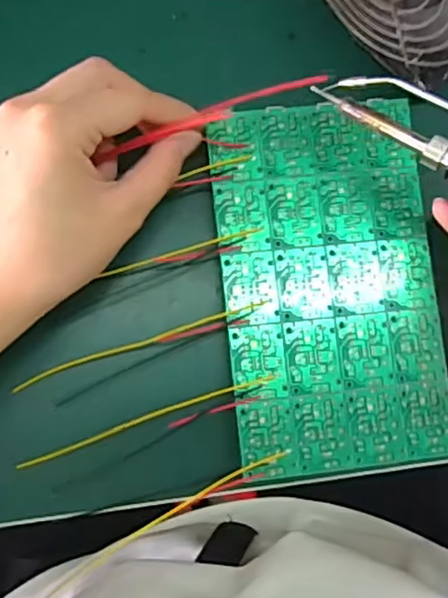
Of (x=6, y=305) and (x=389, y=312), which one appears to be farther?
(x=389, y=312)

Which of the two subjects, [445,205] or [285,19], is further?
[285,19]

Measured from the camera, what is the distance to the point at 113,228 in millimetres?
265

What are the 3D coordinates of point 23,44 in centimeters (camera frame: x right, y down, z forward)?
(-10.2, -13.0, 31.7)

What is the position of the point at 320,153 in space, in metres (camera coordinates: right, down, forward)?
(0.048, -0.072, 0.308)

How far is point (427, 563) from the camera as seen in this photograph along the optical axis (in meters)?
0.431

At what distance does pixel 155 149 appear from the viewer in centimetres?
27.3

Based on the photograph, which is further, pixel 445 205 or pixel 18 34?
pixel 18 34

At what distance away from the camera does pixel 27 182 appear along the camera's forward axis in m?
0.244

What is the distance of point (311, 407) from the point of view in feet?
0.968

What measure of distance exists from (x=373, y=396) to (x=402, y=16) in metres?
0.179

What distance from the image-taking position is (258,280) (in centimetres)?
29.9

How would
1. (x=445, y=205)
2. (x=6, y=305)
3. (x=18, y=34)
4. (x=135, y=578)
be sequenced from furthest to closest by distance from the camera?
(x=135, y=578)
(x=18, y=34)
(x=445, y=205)
(x=6, y=305)

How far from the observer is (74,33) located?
32.0 centimetres

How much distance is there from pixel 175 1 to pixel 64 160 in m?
0.132

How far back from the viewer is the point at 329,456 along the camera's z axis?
293 millimetres

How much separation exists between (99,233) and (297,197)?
0.101 meters

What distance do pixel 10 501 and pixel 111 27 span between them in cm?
23.8

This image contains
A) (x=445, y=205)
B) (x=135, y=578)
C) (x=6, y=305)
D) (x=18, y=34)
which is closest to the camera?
(x=6, y=305)

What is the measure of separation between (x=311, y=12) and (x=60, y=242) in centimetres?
18.5

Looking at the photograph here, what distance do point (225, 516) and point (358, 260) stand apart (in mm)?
257

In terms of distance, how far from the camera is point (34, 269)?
250 millimetres

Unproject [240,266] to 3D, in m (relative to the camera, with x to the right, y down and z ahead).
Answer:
(0.008, -0.016, 0.299)
